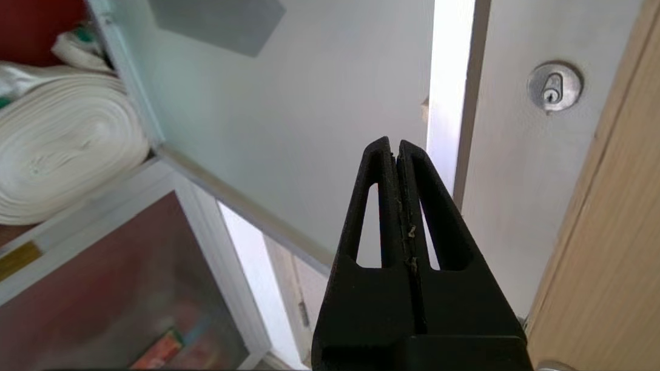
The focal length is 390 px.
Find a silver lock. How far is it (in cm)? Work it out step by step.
Position in the image: (555, 83)
Edges: (548, 63), (562, 110)
Size in pixels = sqrt((562 - 548)**2 + (110 - 63)**2) = 49 px
Physical size ~ 4.8 cm
Distance = focal length * physical size / size in pixels = 390 * 4.8 / 49 = 38.2 cm
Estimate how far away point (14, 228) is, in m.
0.609
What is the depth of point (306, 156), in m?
0.452
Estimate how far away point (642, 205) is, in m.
0.230
